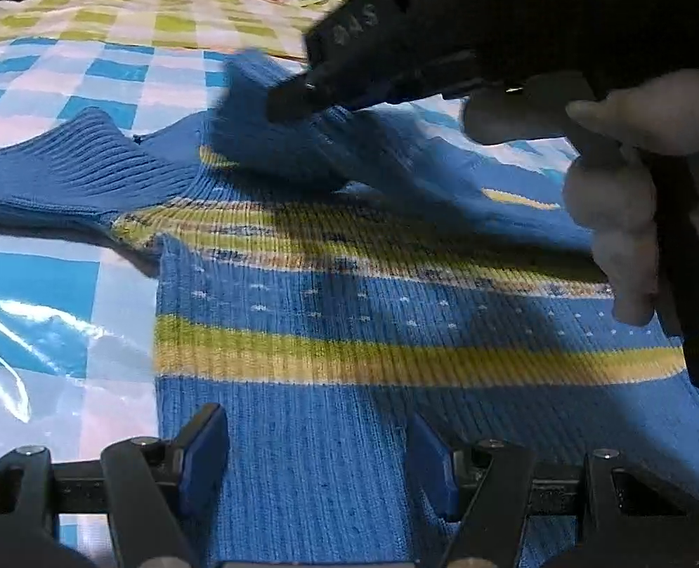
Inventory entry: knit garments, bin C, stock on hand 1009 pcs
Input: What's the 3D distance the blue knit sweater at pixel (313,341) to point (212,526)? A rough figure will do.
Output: approximately 86 mm
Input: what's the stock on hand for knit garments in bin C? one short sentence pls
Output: The stock on hand is 1009 pcs.
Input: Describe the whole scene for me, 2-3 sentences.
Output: A blue ribbed knit sweater with yellow-green stripes and a patterned band is spread out on a shiny checked tablecloth. A dark gripper reaches in from the bottom edge with its two jaws over the garment. At the upper right, a hand in a light covering holds another black device that casts a shadow across the knit.
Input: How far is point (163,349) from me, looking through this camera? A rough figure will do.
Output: approximately 178 mm
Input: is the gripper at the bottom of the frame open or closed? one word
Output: Open
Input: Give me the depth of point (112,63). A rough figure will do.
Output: approximately 436 mm
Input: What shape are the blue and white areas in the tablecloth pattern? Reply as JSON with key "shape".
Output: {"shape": "rectangular"}
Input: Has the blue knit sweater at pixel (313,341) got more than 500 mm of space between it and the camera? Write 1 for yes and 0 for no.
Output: 0
